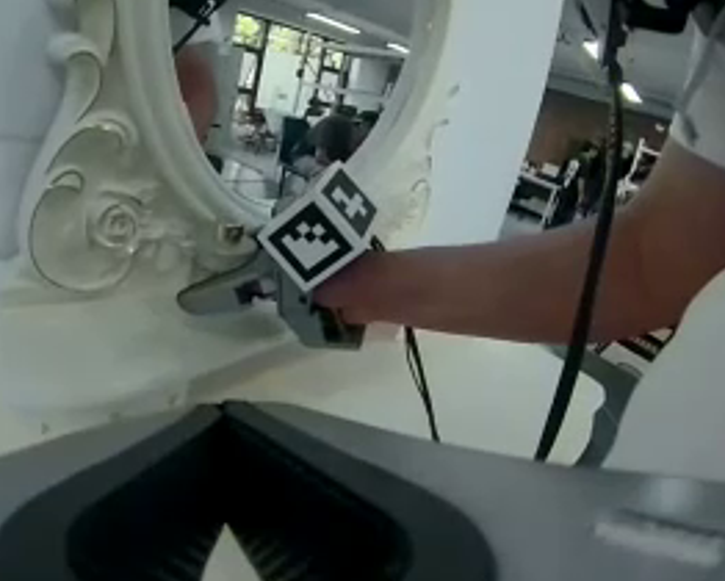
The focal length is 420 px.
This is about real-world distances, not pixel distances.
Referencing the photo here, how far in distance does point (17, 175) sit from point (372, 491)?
0.415 m

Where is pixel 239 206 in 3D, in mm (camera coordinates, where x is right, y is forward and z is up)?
(-139, 460, 97)

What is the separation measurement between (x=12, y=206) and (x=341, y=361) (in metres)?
0.539

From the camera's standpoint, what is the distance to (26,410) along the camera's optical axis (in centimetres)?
26.9

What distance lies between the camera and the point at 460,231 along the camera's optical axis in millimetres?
1193

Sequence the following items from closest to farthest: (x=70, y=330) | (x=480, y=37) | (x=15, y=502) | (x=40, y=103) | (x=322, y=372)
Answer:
(x=15, y=502), (x=40, y=103), (x=70, y=330), (x=322, y=372), (x=480, y=37)

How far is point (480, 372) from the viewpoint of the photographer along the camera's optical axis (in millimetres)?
829

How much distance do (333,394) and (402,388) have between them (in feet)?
0.421

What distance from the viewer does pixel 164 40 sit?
0.953 ft

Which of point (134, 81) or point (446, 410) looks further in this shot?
point (446, 410)

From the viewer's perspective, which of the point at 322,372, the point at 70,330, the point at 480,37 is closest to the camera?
the point at 70,330

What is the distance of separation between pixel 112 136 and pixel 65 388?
23.9cm

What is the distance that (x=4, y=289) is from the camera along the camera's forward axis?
1.003 ft

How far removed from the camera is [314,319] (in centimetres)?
39.9

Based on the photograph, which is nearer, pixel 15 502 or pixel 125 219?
pixel 15 502

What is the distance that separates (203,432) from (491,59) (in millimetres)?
1056

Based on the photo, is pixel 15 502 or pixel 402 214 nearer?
pixel 15 502

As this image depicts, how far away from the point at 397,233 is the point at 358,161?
204mm

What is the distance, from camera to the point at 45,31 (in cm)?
24.6

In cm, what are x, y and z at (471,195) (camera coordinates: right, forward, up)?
(29.9, 114.9, 24.7)

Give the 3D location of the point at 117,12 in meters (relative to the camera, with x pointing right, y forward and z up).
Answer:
(-0.191, 0.255, 0.235)

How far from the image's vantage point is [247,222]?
1.574ft

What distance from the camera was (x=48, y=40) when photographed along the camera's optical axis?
0.812 ft
